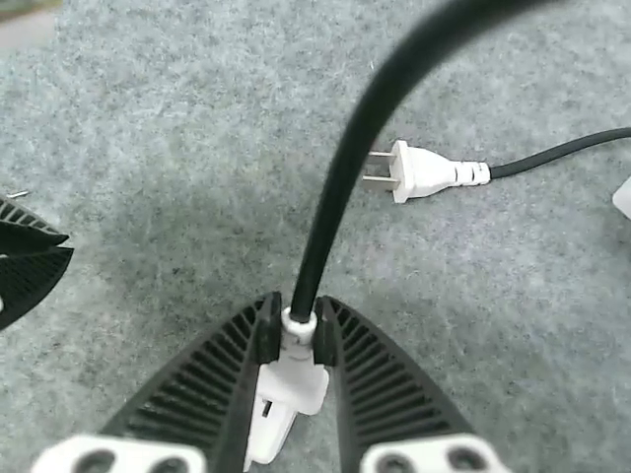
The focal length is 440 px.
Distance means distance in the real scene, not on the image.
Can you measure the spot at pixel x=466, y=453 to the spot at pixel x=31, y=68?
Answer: About 24.9 centimetres, straight-line.
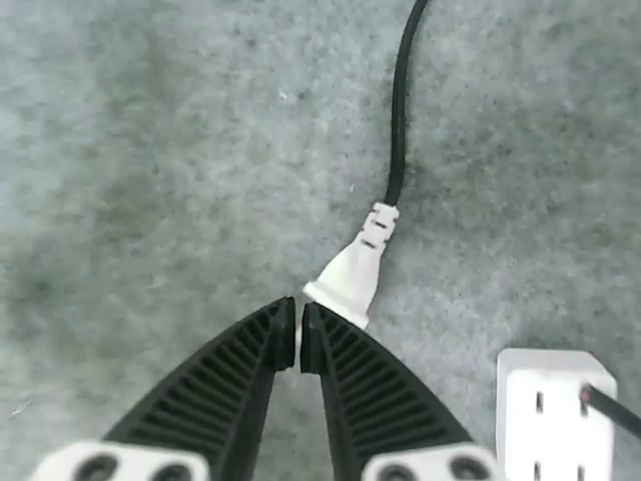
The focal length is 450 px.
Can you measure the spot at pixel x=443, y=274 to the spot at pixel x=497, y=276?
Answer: About 1.7 centimetres, straight-line.
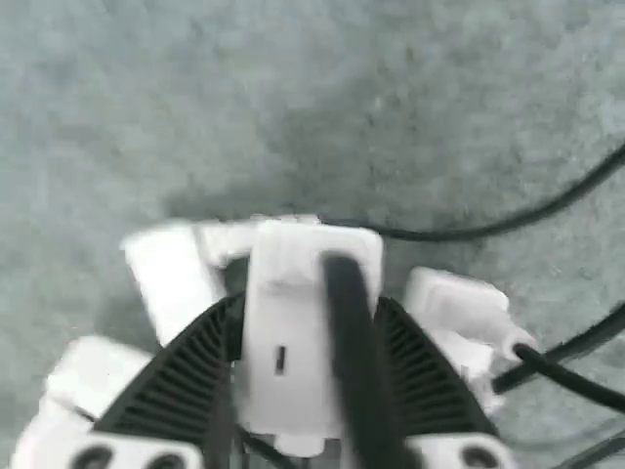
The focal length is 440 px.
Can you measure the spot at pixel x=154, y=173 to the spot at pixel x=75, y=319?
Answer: About 6.3 centimetres, straight-line.
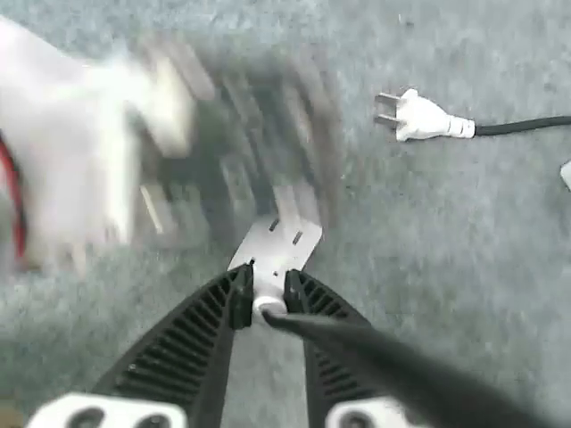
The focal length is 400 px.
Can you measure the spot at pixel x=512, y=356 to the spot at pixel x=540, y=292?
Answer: About 3.4 centimetres, straight-line.
